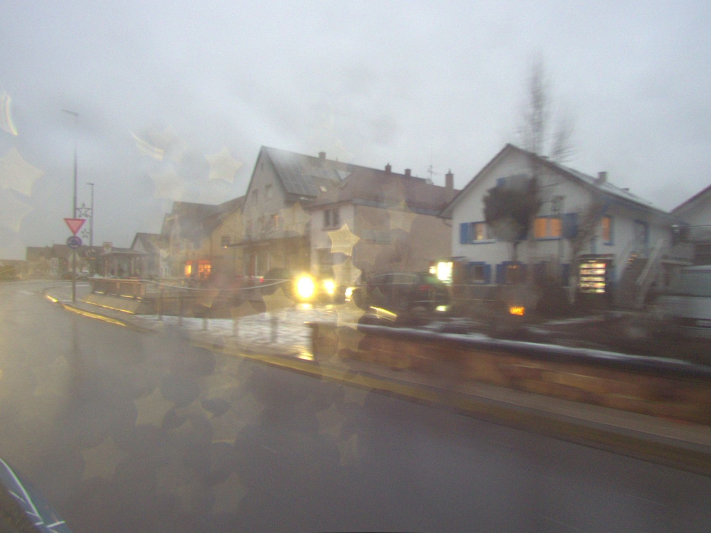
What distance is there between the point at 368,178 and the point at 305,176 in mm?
8682

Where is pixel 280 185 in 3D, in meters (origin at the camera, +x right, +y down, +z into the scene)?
(-6.38, -6.74, 38.21)

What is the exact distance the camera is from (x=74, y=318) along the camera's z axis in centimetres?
1510

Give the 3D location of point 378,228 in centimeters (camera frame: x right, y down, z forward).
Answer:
(168, -270, 3194)

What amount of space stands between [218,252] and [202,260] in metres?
2.17

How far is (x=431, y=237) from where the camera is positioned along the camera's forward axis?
3533cm

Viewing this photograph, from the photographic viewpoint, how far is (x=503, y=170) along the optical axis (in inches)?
909

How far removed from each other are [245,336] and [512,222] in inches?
572

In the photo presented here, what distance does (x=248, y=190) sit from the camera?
44106 millimetres

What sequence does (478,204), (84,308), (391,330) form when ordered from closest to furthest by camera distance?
1. (391,330)
2. (84,308)
3. (478,204)

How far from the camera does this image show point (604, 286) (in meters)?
5.34

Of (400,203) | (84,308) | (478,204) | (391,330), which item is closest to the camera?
(391,330)

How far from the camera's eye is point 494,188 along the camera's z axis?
67.1 feet

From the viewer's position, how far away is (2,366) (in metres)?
7.42

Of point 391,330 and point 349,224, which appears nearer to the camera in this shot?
point 391,330

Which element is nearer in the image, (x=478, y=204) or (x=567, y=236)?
(x=567, y=236)

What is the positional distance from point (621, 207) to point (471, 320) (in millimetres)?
19079

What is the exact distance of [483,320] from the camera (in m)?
7.41

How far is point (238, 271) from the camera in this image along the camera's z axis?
193 ft

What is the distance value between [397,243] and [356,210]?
4.37m

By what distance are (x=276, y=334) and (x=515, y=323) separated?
19.3 feet

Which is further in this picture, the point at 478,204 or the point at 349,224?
the point at 349,224

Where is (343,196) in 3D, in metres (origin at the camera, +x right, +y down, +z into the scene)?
(-0.82, -4.89, 32.07)
